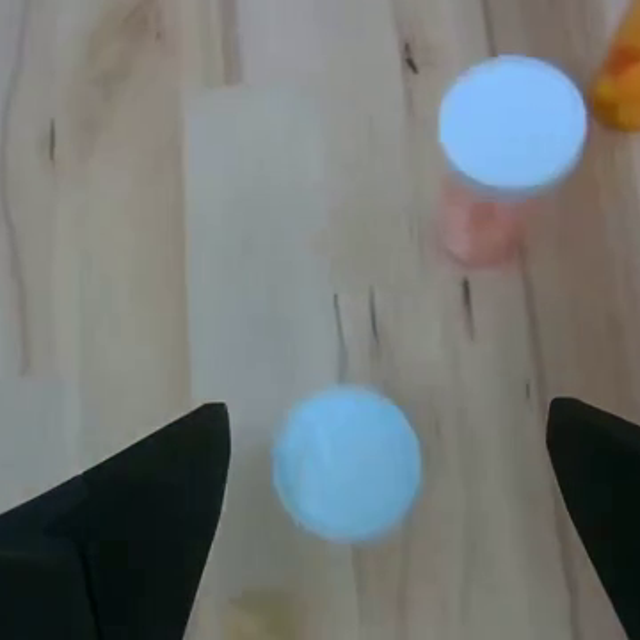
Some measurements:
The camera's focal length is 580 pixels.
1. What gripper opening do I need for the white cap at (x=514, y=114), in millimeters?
25 mm wide.
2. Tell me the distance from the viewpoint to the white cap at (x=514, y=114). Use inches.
4.0 in, roughly.
